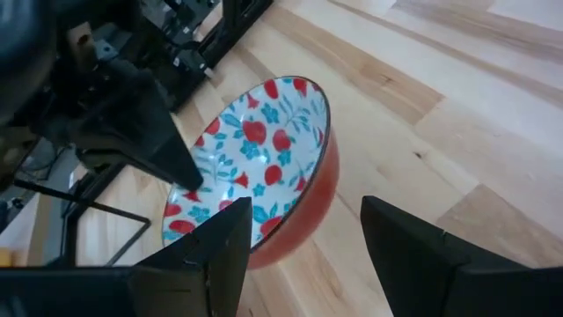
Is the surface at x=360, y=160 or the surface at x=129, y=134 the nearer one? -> surface at x=129, y=134
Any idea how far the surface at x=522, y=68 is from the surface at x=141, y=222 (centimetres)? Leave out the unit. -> 50.2
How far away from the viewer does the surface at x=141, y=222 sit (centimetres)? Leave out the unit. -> 44.7
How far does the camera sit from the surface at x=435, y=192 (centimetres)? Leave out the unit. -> 22.7
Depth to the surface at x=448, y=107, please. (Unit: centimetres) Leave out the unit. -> 24.9
